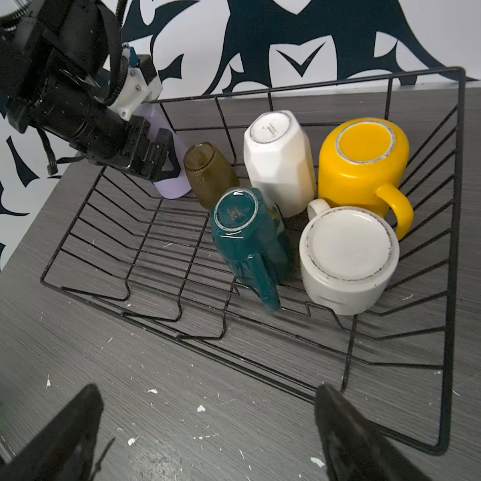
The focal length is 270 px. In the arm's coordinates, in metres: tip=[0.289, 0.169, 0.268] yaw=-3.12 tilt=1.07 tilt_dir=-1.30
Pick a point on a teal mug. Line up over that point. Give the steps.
Teal mug: pixel (251, 241)
Where the gripper would land: (301, 410)
Error right in the image ≈ -0.007 m
Error up in the image ≈ 0.131 m
Image right, in the arm's axes = (cos(yaw), sin(yaw)) = (cos(-3.12), sin(-3.12)) = (-1.000, -0.022)
Image up, in the arm's axes = (-sin(yaw), cos(yaw)) = (0.022, -1.000)
Move = error right * image right + error up * image up = -0.007 * (-1.000, -0.022) + 0.131 * (0.022, -1.000) = (0.010, -0.131) m
Target = tip + move = (0.289, 0.169) + (0.010, -0.131) = (0.299, 0.038) m
Distance to move = sqrt(0.010^2 + (-0.131)^2) = 0.131 m
Lined up before moving (within 0.02 m)? 0.131 >= 0.02, so no
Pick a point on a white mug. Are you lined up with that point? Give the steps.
White mug: pixel (347, 246)
Where the gripper would land: (301, 410)
Error right in the image ≈ 0.076 m
Error up in the image ≈ 0.117 m
Image right, in the arm's axes = (cos(yaw), sin(yaw)) = (cos(-3.12), sin(-3.12)) = (-1.000, -0.022)
Image up, in the arm's axes = (-sin(yaw), cos(yaw)) = (0.022, -1.000)
Move = error right * image right + error up * image up = 0.076 * (-1.000, -0.022) + 0.117 * (0.022, -1.000) = (-0.073, -0.119) m
Target = tip + move = (0.289, 0.169) + (-0.073, -0.119) = (0.216, 0.050) m
Distance to move = sqrt((-0.073)^2 + (-0.119)^2) = 0.140 m
Lined up (within 0.02 m)? 0.140 >= 0.02, so no
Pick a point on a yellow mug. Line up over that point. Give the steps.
Yellow mug: pixel (366, 149)
Where the gripper would land: (301, 410)
Error right in the image ≈ 0.113 m
Error up in the image ≈ 0.201 m
Image right, in the arm's axes = (cos(yaw), sin(yaw)) = (cos(-3.12), sin(-3.12)) = (-1.000, -0.022)
Image up, in the arm's axes = (-sin(yaw), cos(yaw)) = (0.022, -1.000)
Move = error right * image right + error up * image up = 0.113 * (-1.000, -0.022) + 0.201 * (0.022, -1.000) = (-0.109, -0.203) m
Target = tip + move = (0.289, 0.169) + (-0.109, -0.203) = (0.180, -0.034) m
Distance to move = sqrt((-0.109)^2 + (-0.203)^2) = 0.230 m
Lined up before moving (within 0.02 m)? 0.230 >= 0.02, so no
